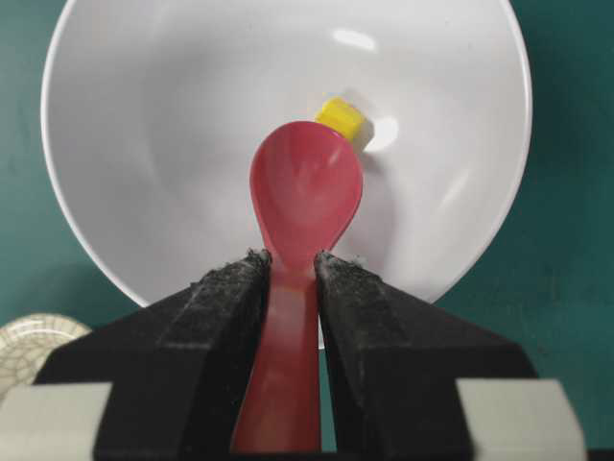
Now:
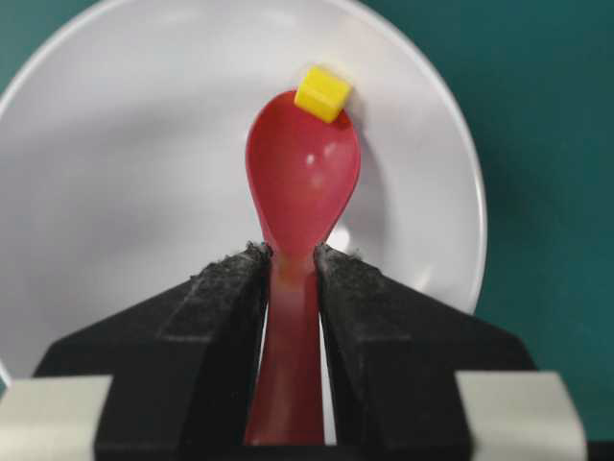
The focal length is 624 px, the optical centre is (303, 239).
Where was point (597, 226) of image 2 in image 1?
out of view
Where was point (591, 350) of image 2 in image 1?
out of view
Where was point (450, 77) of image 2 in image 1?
out of view
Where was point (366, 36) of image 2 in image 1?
out of view
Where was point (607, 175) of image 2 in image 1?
out of view
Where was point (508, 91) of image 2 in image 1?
out of view
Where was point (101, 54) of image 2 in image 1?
out of view
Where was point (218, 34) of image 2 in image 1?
out of view
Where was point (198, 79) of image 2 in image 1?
out of view
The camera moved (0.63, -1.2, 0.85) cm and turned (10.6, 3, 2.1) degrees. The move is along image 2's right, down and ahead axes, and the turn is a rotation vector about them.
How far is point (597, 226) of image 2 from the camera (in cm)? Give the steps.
Match in image 1: out of view, so can't triangulate
Depth by eye ≈ 25.4 cm
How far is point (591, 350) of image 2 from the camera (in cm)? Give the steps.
Match in image 1: out of view, so can't triangulate
Depth by eye ≈ 24.8 cm
